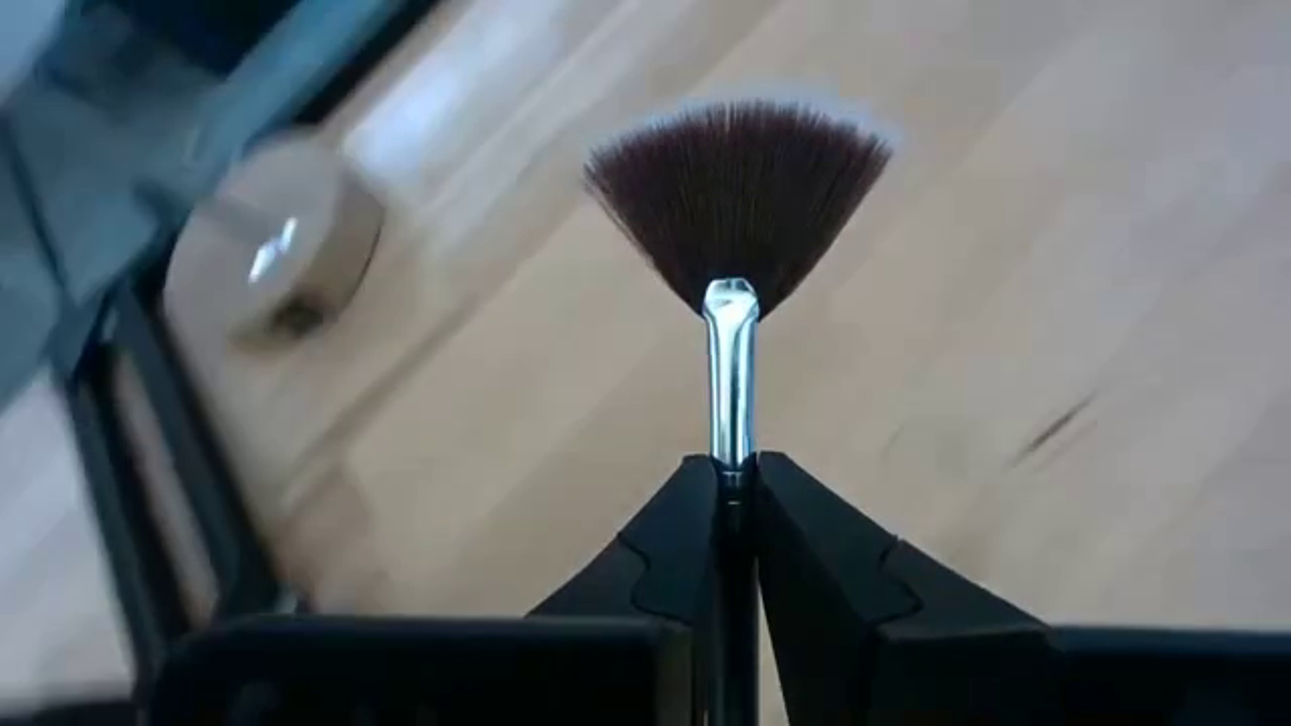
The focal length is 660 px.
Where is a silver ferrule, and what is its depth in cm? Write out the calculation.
Position in the image: (729, 295)
Edges: (731, 279), (731, 470)
Span in pixels = 470 - 279 = 191 px
True span ≈ 2.9 cm
Depth = focal length × true span / span in pixels = 660 × 2.9 / 191 = 10.0 cm
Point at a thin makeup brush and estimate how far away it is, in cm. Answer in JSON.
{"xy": [729, 184], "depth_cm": 10.4}
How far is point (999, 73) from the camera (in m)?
0.289
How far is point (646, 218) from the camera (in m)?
0.107
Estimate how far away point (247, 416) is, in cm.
37.6
